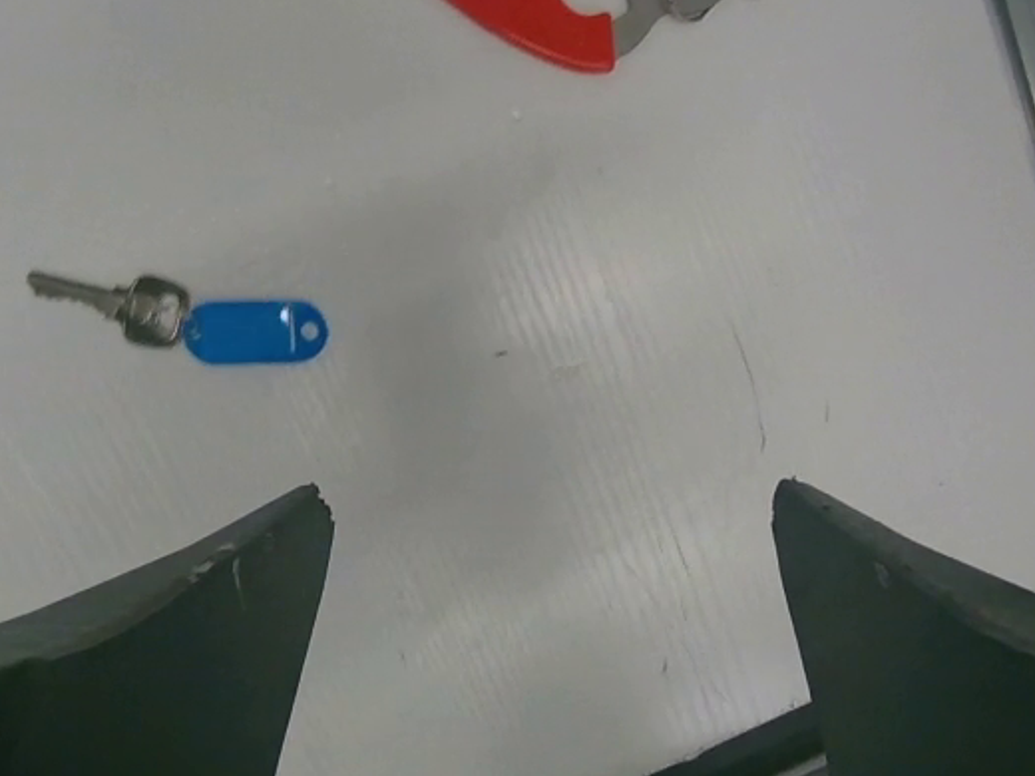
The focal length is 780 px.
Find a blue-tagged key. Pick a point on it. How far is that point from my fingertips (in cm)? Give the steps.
Where the fingertips would meet: at (550, 500), depth ≈ 14.9 cm
Blue-tagged key: at (225, 333), depth ≈ 26.7 cm
Ahead = object depth - fingertip depth = 26.7 - 14.9 = 11.8 cm
Right of the fingertips ≈ -11.3 cm
Down from the fingertips ≈ -4.3 cm
Total distance = sqrt(ahead^2 + right^2 + down^2) = sqrt(11.8^2 + (-11.3)^2 + (-4.3)^2) = 16.9 cm
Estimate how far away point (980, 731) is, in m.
0.078
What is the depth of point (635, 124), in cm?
27.8
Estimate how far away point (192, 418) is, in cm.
27.2
